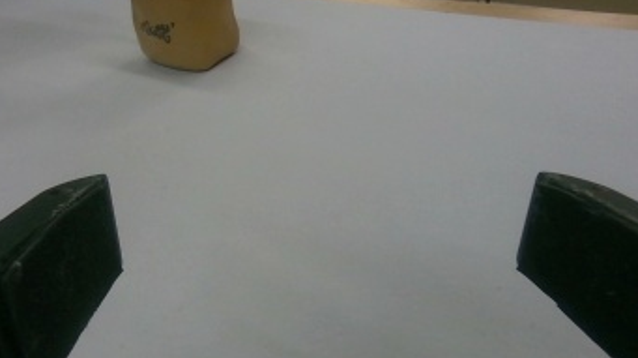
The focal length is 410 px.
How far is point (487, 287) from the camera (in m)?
0.157
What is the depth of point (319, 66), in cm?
31.5
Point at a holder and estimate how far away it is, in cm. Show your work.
Location: (182, 25)
Edge pixels: (133, 23), (236, 23)
Apparent size = 236 - 133 = 103 px
True size ≈ 8.1 cm
Distance from the camera = focal length × true size / apparent size = 410 × 8.1 / 103 = 32.2 cm
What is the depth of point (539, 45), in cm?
30.3
